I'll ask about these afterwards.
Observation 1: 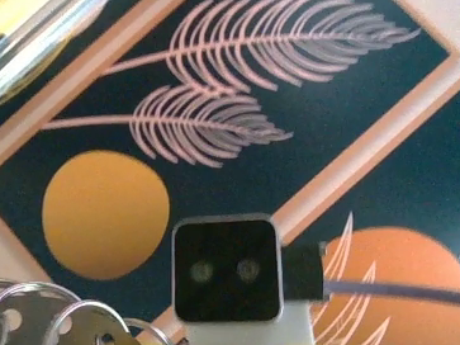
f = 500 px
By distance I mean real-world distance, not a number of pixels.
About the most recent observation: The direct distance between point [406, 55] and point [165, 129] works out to 341 millimeters.
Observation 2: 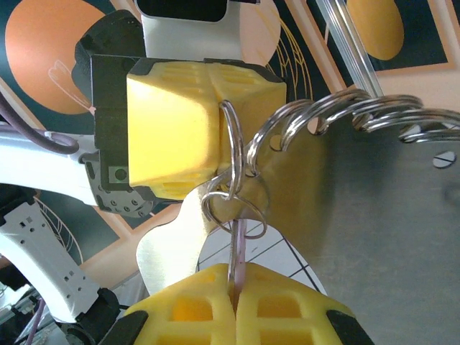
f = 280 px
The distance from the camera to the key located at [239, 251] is 78 millimeters.
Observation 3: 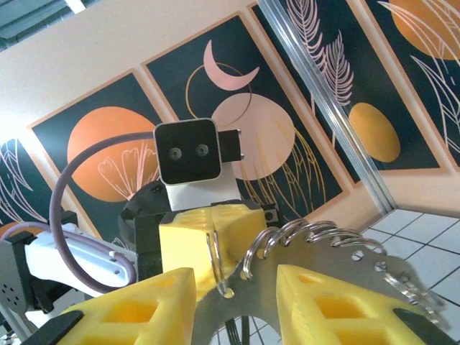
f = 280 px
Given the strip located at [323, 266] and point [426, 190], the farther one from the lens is point [426, 190].
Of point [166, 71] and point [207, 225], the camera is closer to point [207, 225].
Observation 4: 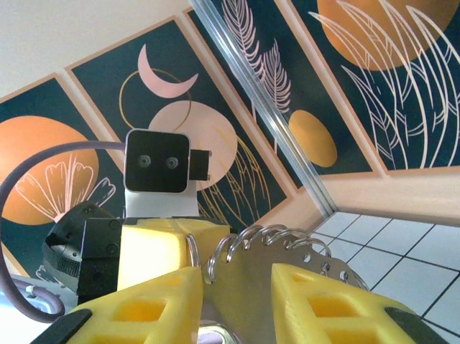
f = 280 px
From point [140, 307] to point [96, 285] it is 109 millimeters.
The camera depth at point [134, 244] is 117 millimeters.
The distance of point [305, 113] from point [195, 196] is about 601 millimeters.
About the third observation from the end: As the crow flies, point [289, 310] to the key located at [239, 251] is 19 millimeters.
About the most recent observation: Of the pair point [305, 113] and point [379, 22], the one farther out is point [305, 113].
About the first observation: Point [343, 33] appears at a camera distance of 718 millimeters.
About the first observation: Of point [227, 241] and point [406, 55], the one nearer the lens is point [227, 241].
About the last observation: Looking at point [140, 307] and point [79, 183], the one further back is point [79, 183].
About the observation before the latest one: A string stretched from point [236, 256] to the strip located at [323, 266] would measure 35 millimeters.
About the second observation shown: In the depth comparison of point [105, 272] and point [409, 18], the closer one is point [409, 18].
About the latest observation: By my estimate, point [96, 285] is 162 millimeters from the camera.
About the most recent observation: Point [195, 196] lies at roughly 201 millimeters from the camera.
